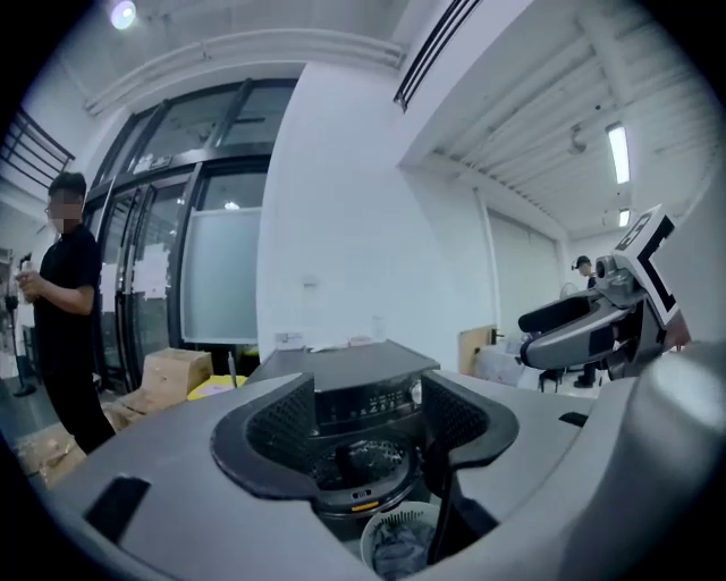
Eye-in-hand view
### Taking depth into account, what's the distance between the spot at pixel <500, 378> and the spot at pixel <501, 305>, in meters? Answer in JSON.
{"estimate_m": 1.1}

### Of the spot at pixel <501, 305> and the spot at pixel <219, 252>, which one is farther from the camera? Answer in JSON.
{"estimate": "spot at pixel <501, 305>"}

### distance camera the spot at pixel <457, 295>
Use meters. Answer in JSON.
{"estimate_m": 1.6}

